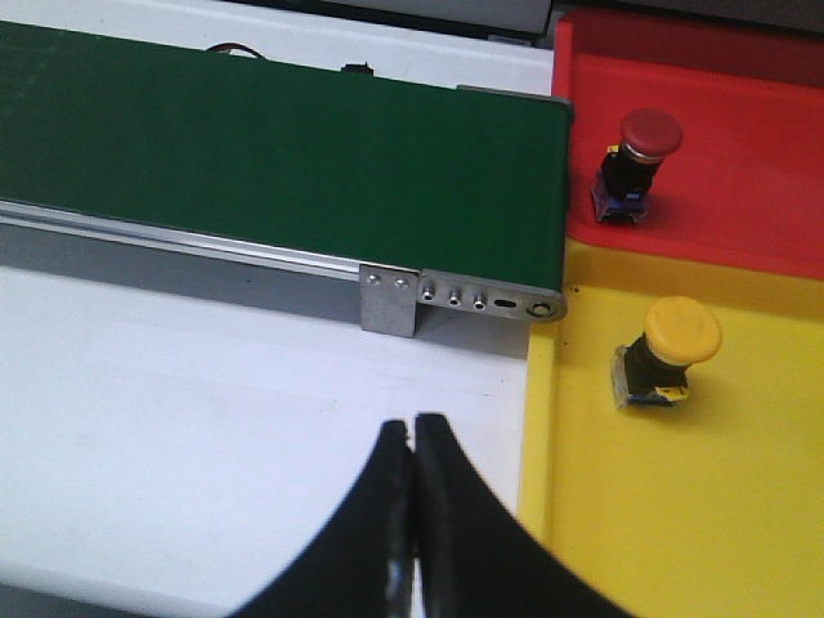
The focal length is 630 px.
The side of the image the metal bracket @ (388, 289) must move toward to reach the red cap @ (653, 134) is the right.
With respect to the yellow tray @ (685, 509), the metal bracket is positioned to the left in the frame.
Horizontal move in the image needed to bring the metal bracket to the red tray @ (737, 198): right.
best vertical move in the frame to get closer to the yellow tray @ (685, 509): down
Looking at the image, the red cap @ (653, 134) is positioned relative to the metal bracket in this vertical direction: up.
